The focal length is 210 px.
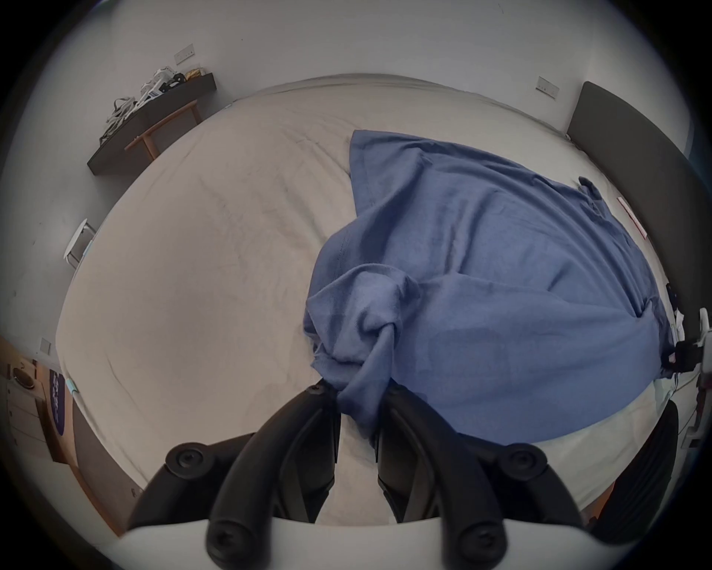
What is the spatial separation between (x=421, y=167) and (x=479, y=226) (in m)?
0.110

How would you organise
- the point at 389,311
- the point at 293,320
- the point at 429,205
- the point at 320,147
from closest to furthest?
the point at 389,311 → the point at 293,320 → the point at 429,205 → the point at 320,147

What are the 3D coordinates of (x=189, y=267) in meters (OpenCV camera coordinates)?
(-0.173, -0.019, 0.174)

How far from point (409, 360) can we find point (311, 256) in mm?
115

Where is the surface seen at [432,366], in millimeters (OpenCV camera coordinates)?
(58, 61, 147)

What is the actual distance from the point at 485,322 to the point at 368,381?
11.8cm

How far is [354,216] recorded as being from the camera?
19.3 centimetres

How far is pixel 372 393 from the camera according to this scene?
0.097 m

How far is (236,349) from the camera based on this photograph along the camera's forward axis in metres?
0.138

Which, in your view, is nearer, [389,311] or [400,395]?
[400,395]

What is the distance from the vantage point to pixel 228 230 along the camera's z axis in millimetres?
194

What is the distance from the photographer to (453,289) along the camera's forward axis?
0.165 m

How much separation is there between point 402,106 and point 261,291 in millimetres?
568

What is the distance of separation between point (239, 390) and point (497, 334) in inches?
8.25

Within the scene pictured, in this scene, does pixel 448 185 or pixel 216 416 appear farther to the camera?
pixel 448 185

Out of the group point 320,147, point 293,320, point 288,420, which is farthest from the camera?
point 320,147

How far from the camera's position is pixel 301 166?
0.246 metres

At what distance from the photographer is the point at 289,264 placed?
170 millimetres

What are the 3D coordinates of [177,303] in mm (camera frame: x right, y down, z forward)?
(-172, 17, 155)

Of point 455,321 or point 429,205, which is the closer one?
point 455,321

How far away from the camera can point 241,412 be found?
0.116m

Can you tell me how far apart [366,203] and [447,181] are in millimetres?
130

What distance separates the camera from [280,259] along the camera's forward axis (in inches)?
6.83
